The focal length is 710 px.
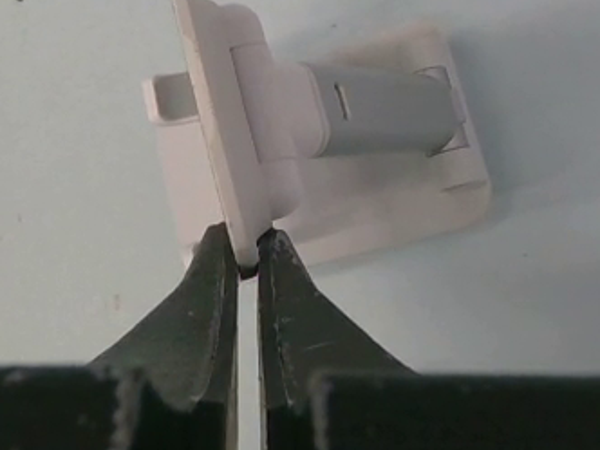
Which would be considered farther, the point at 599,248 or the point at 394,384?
the point at 599,248

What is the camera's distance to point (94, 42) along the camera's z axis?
27.4cm

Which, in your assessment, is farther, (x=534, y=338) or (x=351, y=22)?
(x=351, y=22)

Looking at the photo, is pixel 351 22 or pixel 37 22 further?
pixel 37 22

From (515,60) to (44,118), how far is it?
0.592 feet

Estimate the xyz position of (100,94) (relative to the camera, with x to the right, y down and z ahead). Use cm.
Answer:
(-7.9, -5.1, 27.2)

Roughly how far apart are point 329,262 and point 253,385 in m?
0.14

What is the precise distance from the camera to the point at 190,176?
25.1 cm

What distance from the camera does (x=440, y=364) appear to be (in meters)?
0.23

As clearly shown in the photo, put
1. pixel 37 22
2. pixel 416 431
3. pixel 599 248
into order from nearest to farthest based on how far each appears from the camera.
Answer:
1. pixel 416 431
2. pixel 599 248
3. pixel 37 22

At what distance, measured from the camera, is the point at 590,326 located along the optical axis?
226 mm

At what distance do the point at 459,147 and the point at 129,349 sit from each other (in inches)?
6.51

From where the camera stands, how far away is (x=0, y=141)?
0.28 meters

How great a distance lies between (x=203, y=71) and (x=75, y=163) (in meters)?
0.16

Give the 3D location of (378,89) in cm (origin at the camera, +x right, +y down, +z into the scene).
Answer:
(2.1, -3.6, 18.9)

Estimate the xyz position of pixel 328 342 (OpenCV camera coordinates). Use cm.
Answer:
(0.3, 1.4, 8.9)

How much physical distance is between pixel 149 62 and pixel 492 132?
0.428ft

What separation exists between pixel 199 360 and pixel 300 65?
9.6 cm

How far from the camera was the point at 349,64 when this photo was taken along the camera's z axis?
245mm

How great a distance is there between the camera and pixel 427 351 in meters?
0.24

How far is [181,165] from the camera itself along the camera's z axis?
253 mm

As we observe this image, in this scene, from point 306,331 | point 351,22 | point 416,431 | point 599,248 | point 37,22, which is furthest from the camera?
point 37,22

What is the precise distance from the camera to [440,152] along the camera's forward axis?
23.0 centimetres
